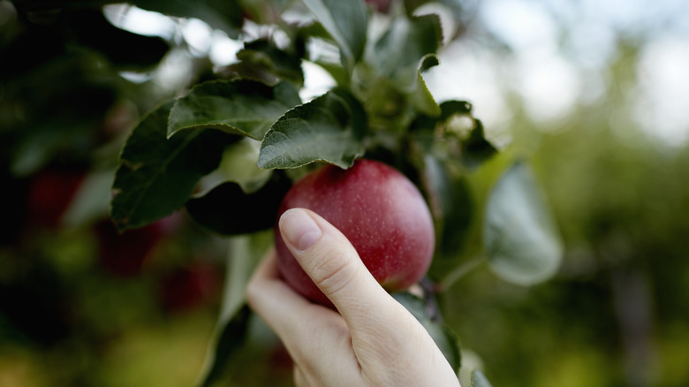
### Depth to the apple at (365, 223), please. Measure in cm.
about 22.2 cm

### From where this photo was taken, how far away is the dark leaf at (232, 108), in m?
about 0.212 m

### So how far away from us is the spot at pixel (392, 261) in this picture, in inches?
about 8.9 in

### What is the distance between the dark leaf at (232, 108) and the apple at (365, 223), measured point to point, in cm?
about 7.1 cm

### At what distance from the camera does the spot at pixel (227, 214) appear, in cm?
about 24.4 cm

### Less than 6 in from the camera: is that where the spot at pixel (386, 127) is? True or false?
false

